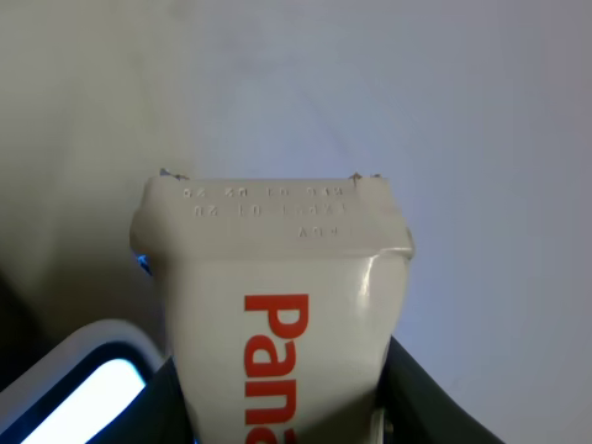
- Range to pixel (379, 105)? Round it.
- 15 centimetres
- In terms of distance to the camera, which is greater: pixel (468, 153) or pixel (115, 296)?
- pixel (115, 296)
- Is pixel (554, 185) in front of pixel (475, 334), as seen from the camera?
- yes
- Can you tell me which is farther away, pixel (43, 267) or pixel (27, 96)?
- pixel (43, 267)
